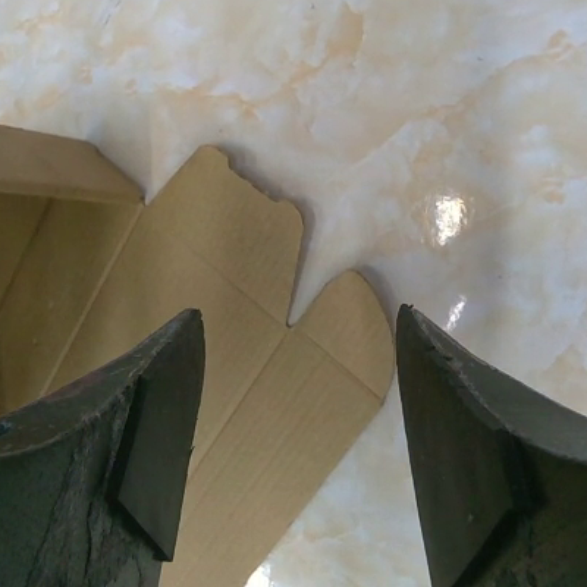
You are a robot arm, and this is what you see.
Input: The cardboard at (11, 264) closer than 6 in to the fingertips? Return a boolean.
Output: False
